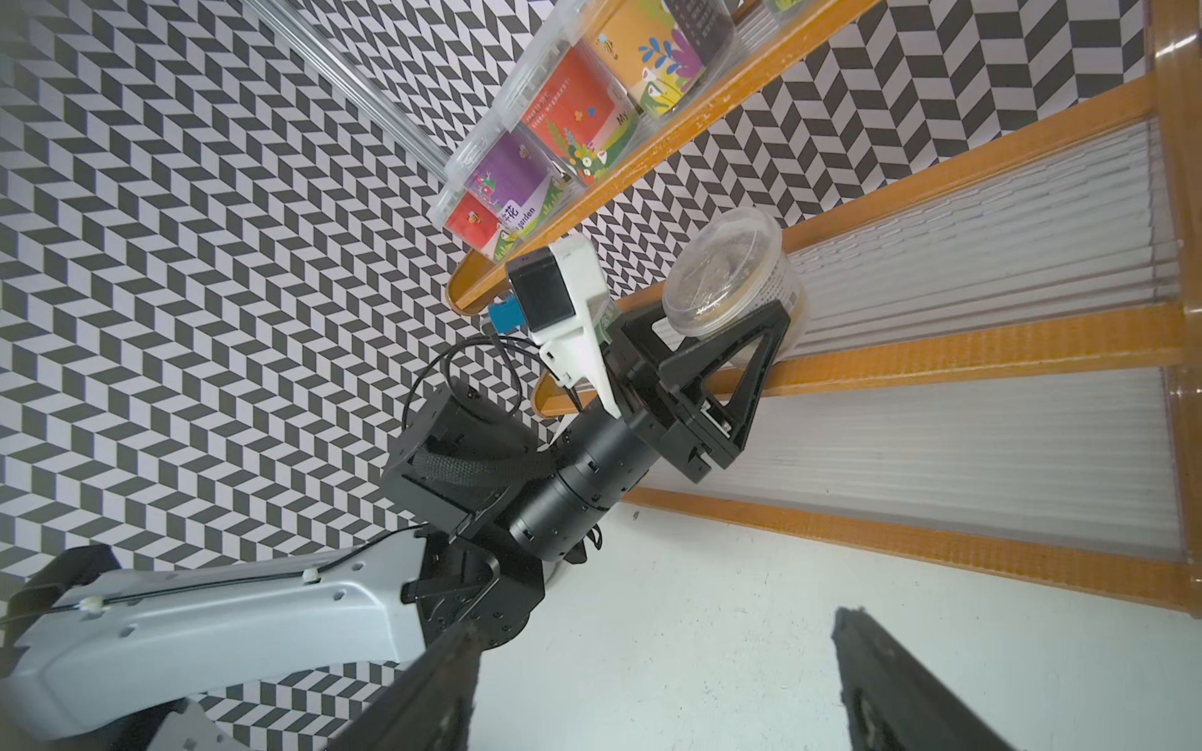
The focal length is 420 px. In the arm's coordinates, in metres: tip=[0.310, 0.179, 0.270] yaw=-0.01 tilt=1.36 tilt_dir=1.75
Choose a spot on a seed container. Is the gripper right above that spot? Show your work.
Seed container: at (728, 279)
Going straight down, the gripper lands: below the image
Gap right in the image ≈ 0.028 m
Gap up in the image ≈ 0.180 m
Image right, in the arm's axes = (cos(yaw), sin(yaw)) = (cos(-0.01), sin(-0.01)) = (1.000, -0.010)
Image up, in the arm's axes = (-sin(yaw), cos(yaw)) = (0.010, 1.000)
Move = gap right × image right + gap up × image up = 0.028 × (1.000, -0.010) + 0.180 × (0.010, 1.000) = (0.030, 0.180) m
New position = tip + move = (0.310, 0.179) + (0.030, 0.180) = (0.340, 0.359) m
Length of the move = √(0.030² + 0.180²) = 0.182 m
Lined up (within 0.02 m)? 0.182 ≥ 0.02, so no
